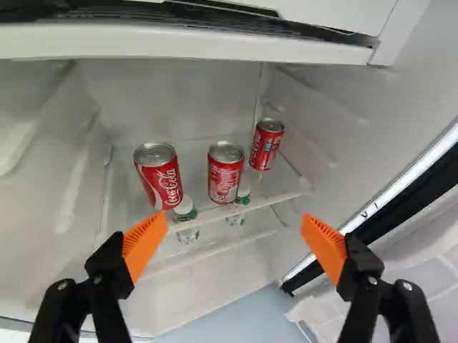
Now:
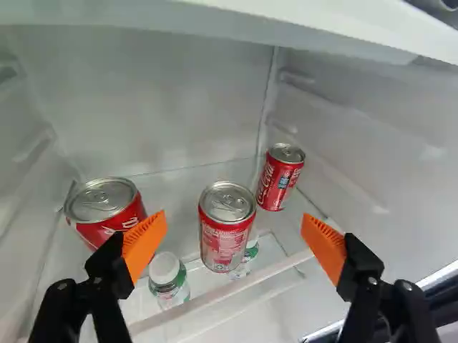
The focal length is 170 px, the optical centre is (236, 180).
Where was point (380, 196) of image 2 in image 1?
[333, 155]
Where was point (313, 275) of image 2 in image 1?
[292, 223]
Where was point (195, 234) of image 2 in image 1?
[201, 193]
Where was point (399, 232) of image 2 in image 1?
[343, 179]
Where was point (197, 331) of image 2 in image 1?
[205, 256]
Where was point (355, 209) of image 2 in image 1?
[319, 167]
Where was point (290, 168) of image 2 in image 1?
[272, 136]
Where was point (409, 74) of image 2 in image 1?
[351, 67]
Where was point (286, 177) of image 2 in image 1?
[270, 143]
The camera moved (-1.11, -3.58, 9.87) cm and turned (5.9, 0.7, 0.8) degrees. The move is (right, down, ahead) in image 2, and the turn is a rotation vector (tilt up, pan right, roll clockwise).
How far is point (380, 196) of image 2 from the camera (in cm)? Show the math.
Match in image 1: (333, 155)
Lens distortion: small
Corrected for the turn = (333, 155) rotated by (-5.9, -0.7, -0.8) degrees = (329, 171)
Disparity in x = 329 - 380 = -51 px
Pixels from centre = 329 - 236 = 93 px
Depth = (focal length · move right - pixels from centre · move ahead) / disparity = (170 · (-1.11) - 93 · 9.87) / (-51) = (-188.7 - 917.91) / (-51) = -1106.61 / (-51) = 21.7 cm
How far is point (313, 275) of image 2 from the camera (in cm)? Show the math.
Match in image 1: (292, 223)
Lens distortion: small
Corrected for the turn = (292, 223) rotated by (-5.9, -0.7, -0.8) degrees = (292, 241)
Disparity in y = 241 - 275 = -34 px
Pixels from centre = 241 - 180 = 61 px
Depth = (focal length · move down - pixels from centre · move ahead) / disparity = (170 · (-3.58) - 61 · 9.87) / (-34) = (-608.6 - 602.07) / (-34) = -1210.67 / (-34) = 35.6 cm
